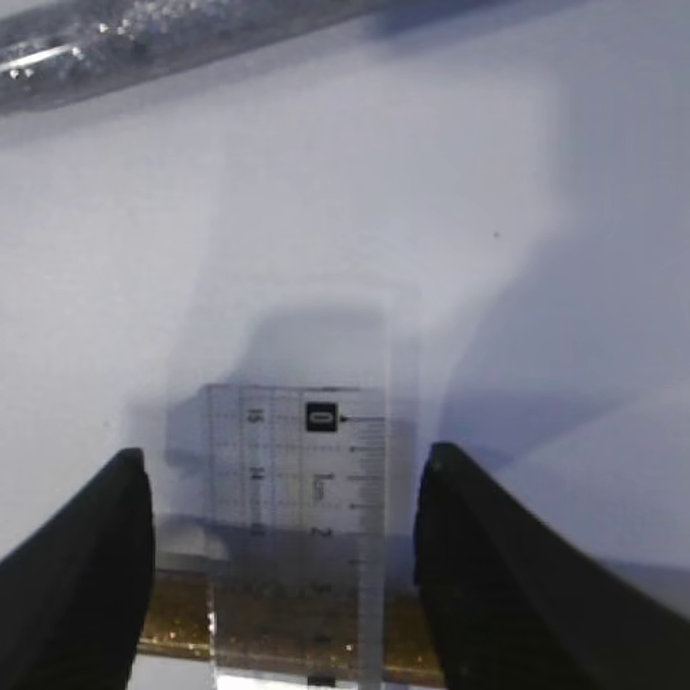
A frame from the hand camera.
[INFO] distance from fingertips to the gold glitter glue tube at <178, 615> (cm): 3.4
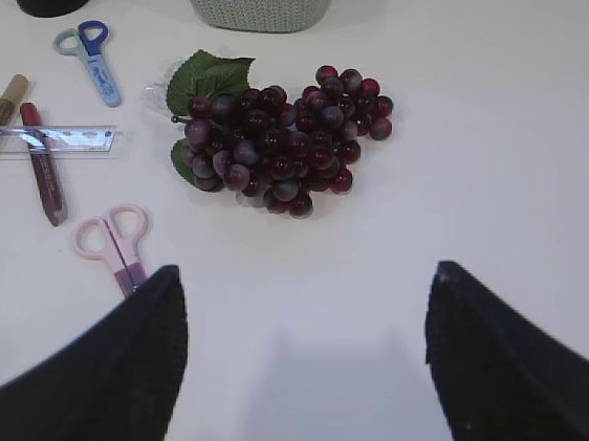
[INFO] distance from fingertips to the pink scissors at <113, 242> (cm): 28.7
